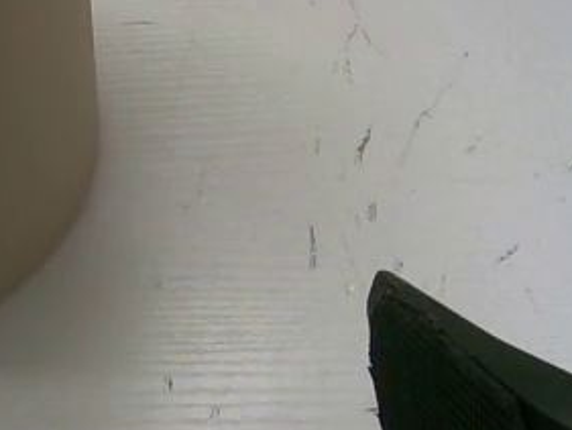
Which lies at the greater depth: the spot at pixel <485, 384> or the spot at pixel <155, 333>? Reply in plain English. Of the spot at pixel <485, 384> and the spot at pixel <155, 333>, the one sitting further away is the spot at pixel <155, 333>.
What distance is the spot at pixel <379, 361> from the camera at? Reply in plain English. The estimated depth of the spot at pixel <379, 361> from the camera is 0.144 m.
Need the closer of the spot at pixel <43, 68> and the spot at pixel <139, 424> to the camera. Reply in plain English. Between the spot at pixel <43, 68> and the spot at pixel <139, 424>, the lens is nearest to the spot at pixel <43, 68>.
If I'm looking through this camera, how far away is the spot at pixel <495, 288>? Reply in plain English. The spot at pixel <495, 288> appears at a camera distance of 0.268 m.
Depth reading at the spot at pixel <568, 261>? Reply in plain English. In camera coordinates, the spot at pixel <568, 261> has a depth of 0.275 m.
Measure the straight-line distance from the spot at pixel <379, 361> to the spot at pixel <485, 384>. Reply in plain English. The spot at pixel <485, 384> lies at a distance from the spot at pixel <379, 361> of about 0.048 m.
